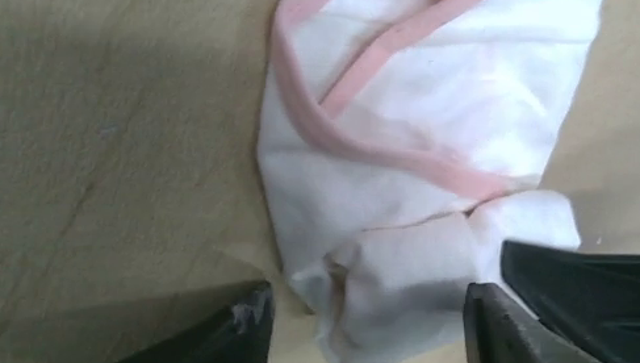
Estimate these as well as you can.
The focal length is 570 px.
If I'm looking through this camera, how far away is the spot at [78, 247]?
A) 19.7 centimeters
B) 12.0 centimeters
B
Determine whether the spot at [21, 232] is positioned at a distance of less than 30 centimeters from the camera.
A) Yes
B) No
A
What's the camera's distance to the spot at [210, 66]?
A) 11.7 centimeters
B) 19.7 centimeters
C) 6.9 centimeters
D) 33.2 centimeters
A
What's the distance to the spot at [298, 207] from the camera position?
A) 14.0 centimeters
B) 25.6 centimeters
A
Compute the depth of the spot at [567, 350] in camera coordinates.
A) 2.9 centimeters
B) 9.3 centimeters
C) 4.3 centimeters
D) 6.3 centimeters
B
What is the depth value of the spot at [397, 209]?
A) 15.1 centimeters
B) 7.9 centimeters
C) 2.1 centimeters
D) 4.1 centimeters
A
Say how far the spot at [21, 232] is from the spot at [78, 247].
1.1 centimeters.
